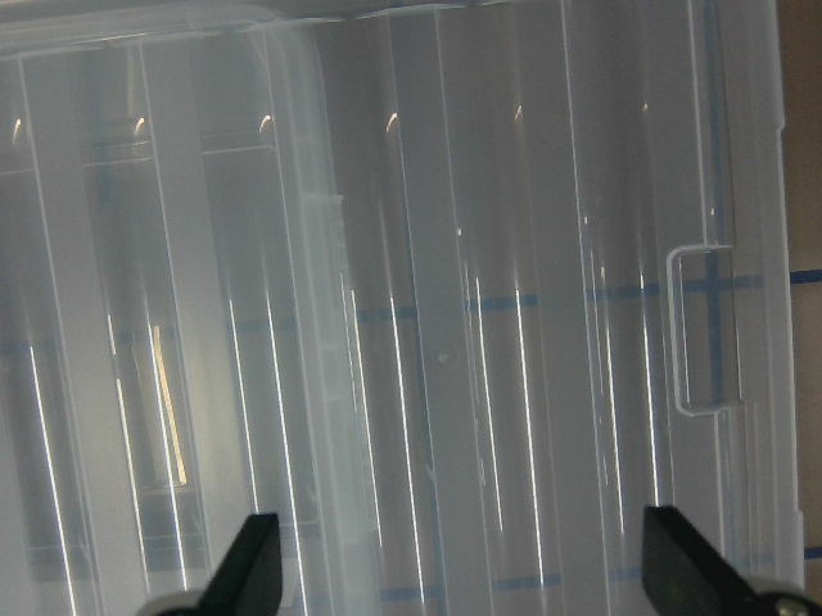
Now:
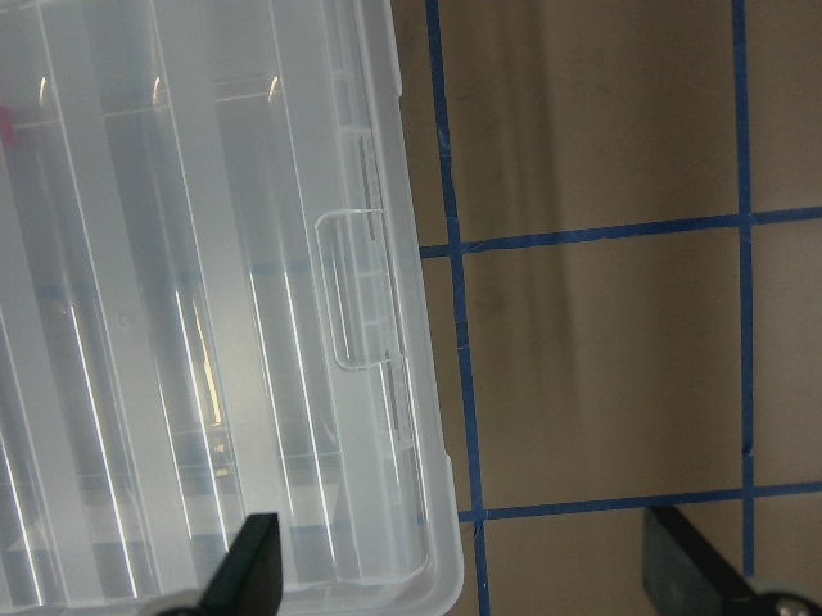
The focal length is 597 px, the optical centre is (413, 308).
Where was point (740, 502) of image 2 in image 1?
hidden
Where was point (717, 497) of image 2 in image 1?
hidden
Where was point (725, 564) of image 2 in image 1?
on the gripper
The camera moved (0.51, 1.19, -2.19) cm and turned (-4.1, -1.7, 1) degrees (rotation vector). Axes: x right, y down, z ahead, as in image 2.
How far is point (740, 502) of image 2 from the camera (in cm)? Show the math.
Same point in image 1: hidden, so can't triangulate
Depth by eye ≈ 52.4 cm
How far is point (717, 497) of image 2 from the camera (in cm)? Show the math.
Same point in image 1: hidden, so can't triangulate
Depth by eye ≈ 52.4 cm
